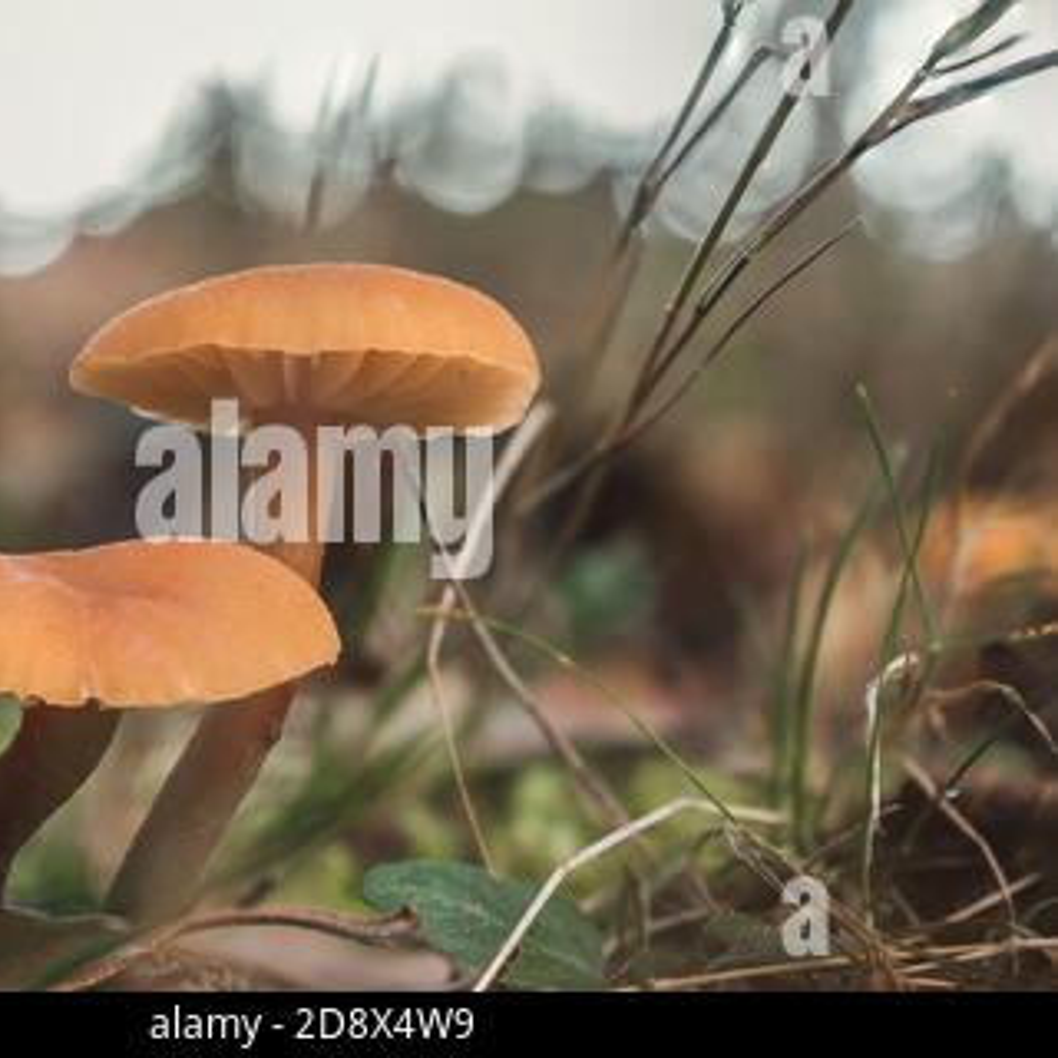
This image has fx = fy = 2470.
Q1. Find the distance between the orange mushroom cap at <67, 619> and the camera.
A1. approx. 0.198 m

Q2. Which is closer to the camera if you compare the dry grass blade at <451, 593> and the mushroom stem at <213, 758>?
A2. the mushroom stem

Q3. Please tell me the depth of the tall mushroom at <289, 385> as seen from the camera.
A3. approx. 0.227 m

